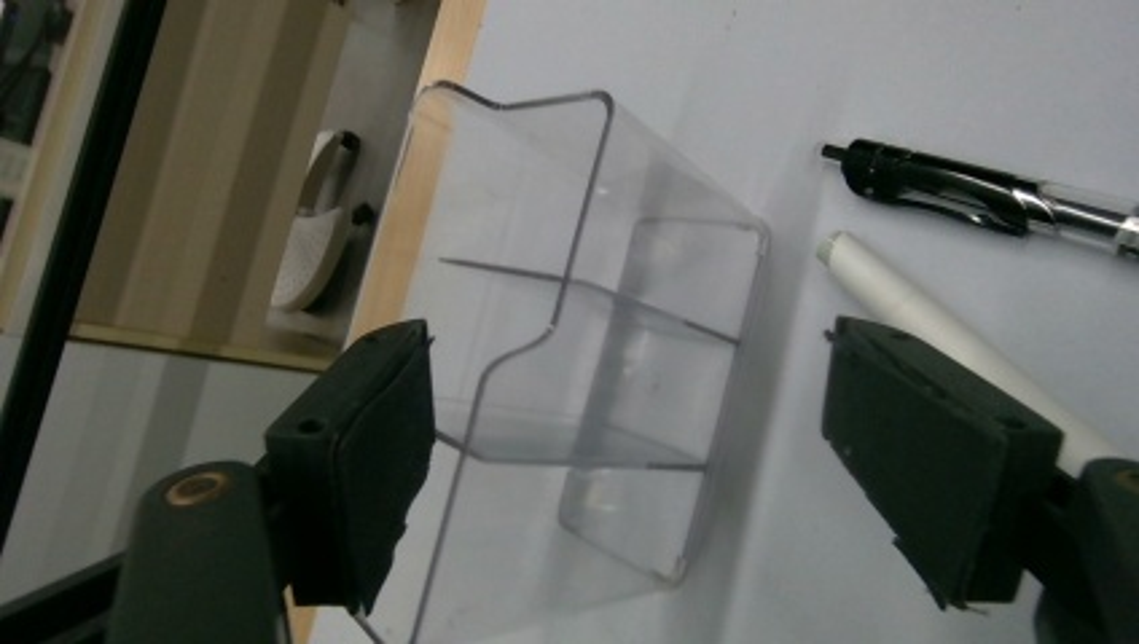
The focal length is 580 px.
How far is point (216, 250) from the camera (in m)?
1.189
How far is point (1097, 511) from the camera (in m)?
0.058
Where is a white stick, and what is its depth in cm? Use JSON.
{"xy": [885, 291], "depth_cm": 15.3}
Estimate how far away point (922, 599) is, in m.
0.144
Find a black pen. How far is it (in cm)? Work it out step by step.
Position in the image: (995, 199)
Edges: (975, 223), (988, 169)
Apparent span = √((988 − 975)² + (223 − 169)²) = 56 px
Physical span ≈ 1.4 cm
Distance = focal length × physical span ÷ apparent span = 580 × 1.4 ÷ 56 = 14.5 cm
